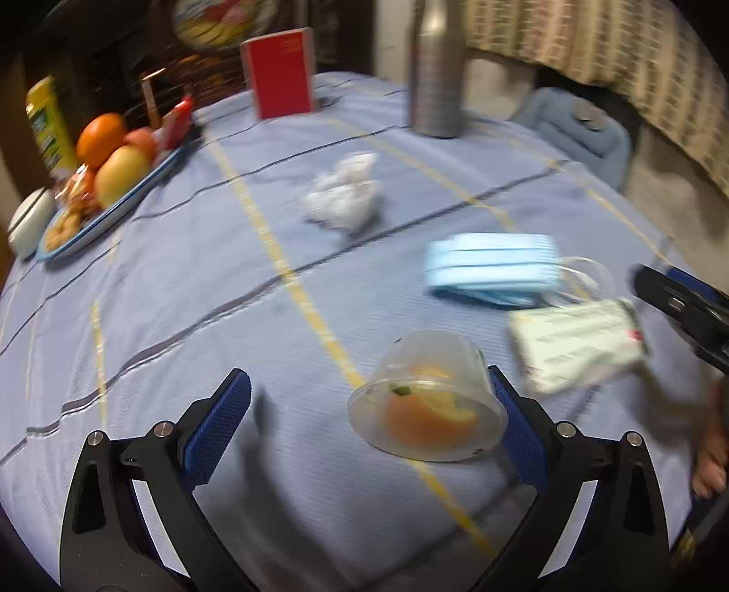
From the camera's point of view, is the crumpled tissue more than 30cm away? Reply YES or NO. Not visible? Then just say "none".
NO
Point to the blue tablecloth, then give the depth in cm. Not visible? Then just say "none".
(192, 282), 16.6cm
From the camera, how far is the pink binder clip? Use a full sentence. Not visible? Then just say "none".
none
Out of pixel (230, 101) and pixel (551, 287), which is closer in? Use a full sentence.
Of pixel (230, 101) and pixel (551, 287), the camera is closer to pixel (551, 287).
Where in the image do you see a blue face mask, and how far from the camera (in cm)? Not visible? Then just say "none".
(491, 268), 13.6cm
